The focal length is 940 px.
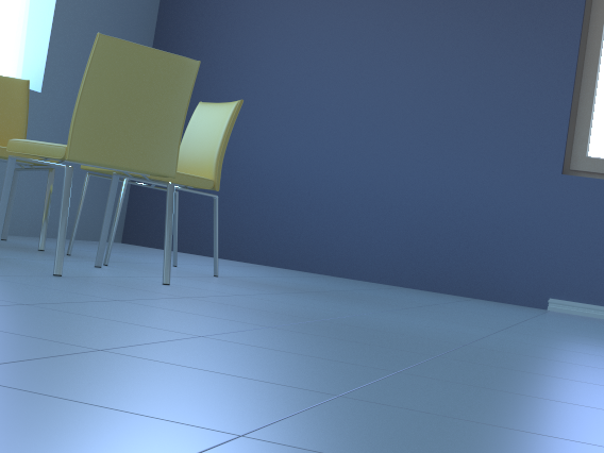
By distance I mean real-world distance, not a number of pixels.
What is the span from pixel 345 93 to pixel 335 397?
13.3 ft

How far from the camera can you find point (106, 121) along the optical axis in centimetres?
280

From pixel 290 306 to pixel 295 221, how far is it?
253 centimetres

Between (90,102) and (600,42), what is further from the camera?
(600,42)

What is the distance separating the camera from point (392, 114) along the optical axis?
5158mm

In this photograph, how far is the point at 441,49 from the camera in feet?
16.7

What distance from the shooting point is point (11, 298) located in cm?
203

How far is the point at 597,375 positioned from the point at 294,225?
3.34 meters

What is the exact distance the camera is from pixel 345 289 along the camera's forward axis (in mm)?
4085

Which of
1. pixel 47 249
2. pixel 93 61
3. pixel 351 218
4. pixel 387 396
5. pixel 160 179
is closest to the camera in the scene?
pixel 387 396

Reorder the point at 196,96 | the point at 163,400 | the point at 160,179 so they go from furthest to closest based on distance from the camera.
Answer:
1. the point at 196,96
2. the point at 160,179
3. the point at 163,400

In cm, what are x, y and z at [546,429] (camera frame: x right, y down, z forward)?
(34, 28, 131)

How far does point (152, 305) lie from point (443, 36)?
3264 mm

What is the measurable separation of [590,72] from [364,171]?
1.33 meters

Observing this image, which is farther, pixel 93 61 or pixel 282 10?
pixel 282 10

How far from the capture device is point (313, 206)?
528 cm

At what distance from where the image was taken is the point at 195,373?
1.39 meters

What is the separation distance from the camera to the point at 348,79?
17.2 feet

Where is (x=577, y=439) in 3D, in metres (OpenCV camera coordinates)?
(0.37, 0.29, 1.26)

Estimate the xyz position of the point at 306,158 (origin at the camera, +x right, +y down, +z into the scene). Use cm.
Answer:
(3, -38, 531)

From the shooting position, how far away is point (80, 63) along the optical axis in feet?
16.5

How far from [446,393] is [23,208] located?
3646mm

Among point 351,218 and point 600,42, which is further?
point 351,218
